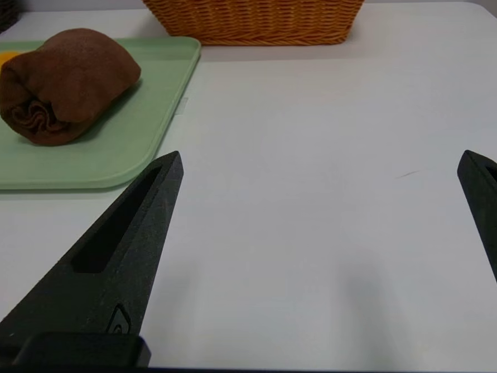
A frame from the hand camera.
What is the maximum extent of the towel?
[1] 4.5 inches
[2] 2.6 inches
[1] 4.5 inches
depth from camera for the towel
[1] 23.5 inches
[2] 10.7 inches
[2] 10.7 inches
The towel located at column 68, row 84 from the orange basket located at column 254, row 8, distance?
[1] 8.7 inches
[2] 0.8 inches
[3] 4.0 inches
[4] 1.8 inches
[1] 8.7 inches
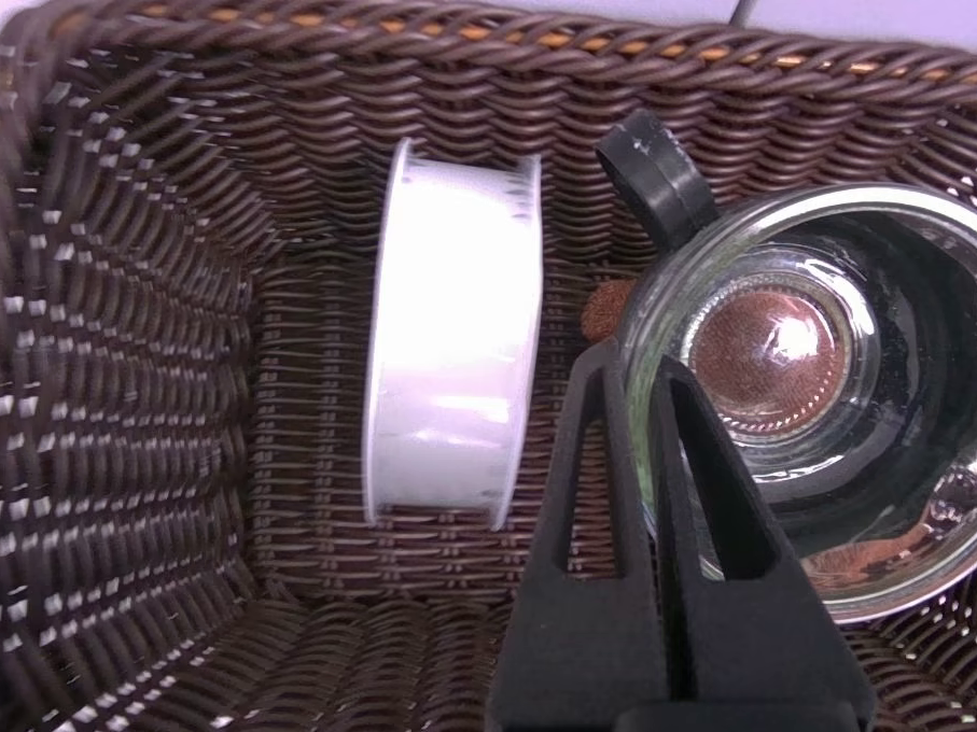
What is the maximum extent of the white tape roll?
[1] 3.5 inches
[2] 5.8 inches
[1] 3.5 inches
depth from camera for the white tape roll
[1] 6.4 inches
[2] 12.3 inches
[1] 6.4 inches
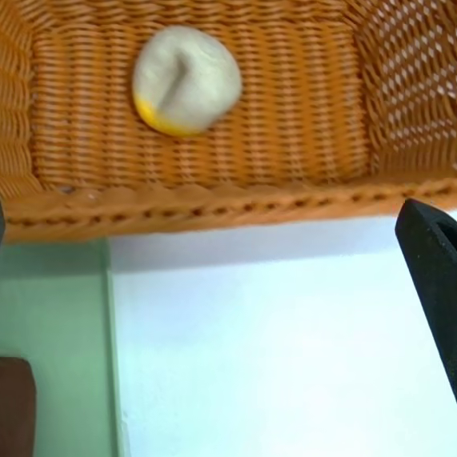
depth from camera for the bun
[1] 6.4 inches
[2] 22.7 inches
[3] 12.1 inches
[3] 12.1 inches
